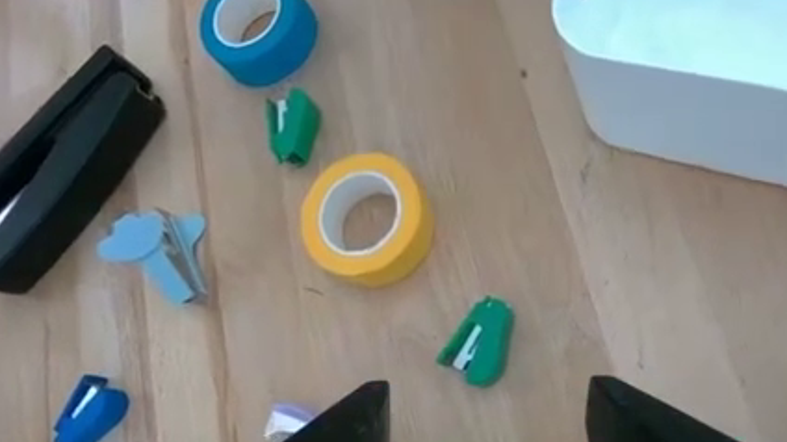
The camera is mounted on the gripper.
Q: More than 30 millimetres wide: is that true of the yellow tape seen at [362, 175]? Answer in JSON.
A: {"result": true}
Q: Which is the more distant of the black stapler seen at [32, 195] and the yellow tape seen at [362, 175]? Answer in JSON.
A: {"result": "black stapler"}
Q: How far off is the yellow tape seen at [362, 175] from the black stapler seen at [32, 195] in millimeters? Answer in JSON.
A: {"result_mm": 198}
